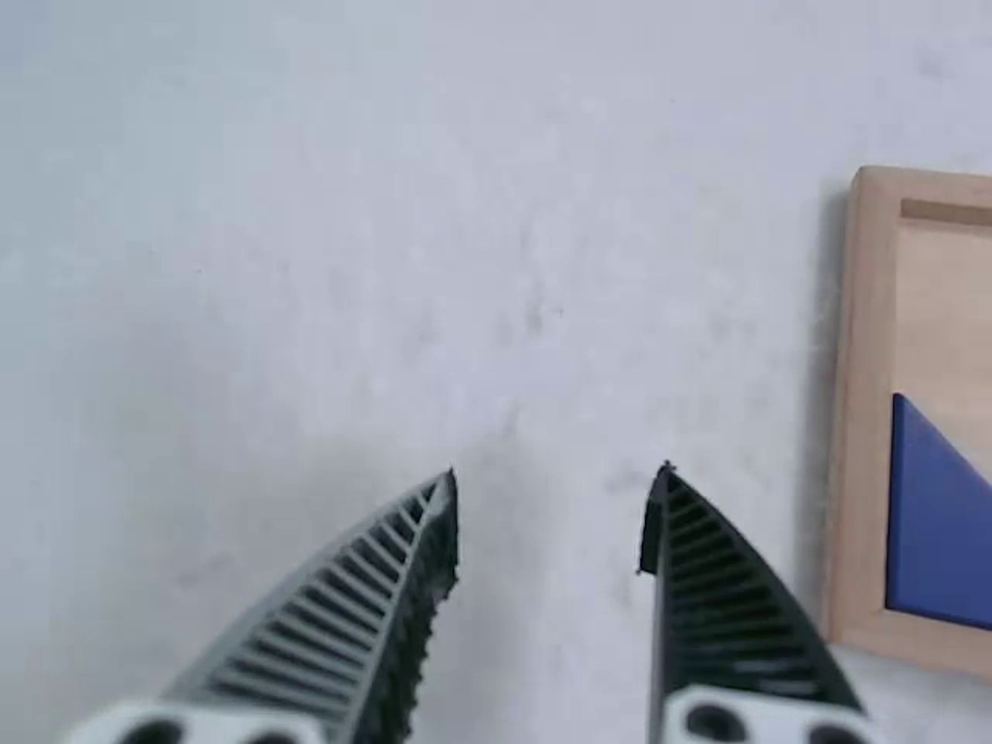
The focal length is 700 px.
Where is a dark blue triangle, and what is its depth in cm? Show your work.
Pixel: (938, 520)
Edges: (938, 430), (938, 619)
Size in the image = 619 − 430 = 189 px
True size ≈ 3.8 cm
Depth = focal length × true size / size in the image = 700 × 3.8 / 189 = 14.1 cm
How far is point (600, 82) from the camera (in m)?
0.19
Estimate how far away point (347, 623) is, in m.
0.09
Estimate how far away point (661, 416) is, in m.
0.16
